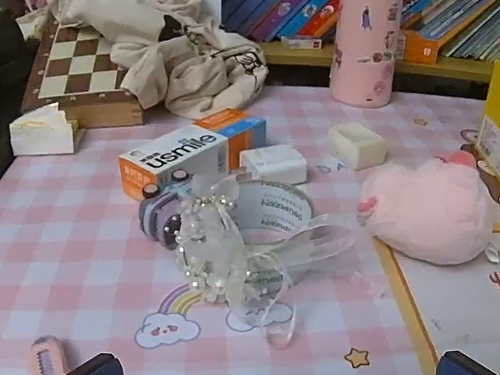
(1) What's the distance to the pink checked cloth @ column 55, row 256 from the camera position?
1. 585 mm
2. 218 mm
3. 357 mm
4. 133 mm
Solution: 3
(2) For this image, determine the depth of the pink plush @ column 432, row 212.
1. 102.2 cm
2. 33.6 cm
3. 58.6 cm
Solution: 2
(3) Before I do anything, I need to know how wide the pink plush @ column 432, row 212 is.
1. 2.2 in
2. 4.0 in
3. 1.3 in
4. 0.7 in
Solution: 2
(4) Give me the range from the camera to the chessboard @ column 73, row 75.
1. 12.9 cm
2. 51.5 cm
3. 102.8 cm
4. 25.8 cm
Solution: 2
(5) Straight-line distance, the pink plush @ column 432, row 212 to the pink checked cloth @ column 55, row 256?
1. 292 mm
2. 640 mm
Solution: 1
